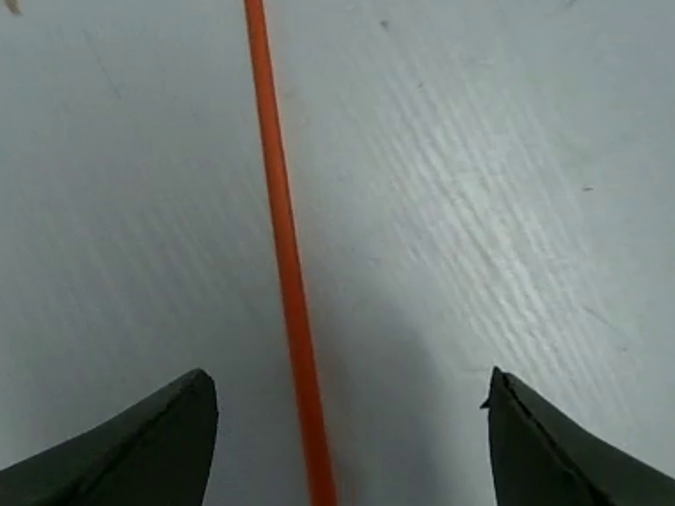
The scene depth at the point at [162, 155] is 196 mm.
The camera sees the point at [651, 160] at a depth of 191 mm.
The point at [235, 283] has a depth from the camera of 195 mm.
The point at [428, 418] has a depth from the camera of 193 mm.
Along the camera's viewing axis, the point at [210, 121] is 196 mm out.
The scene depth at the point at [397, 221] is 193 mm.
The distance between the lens and the point at [437, 240] is 193 mm.
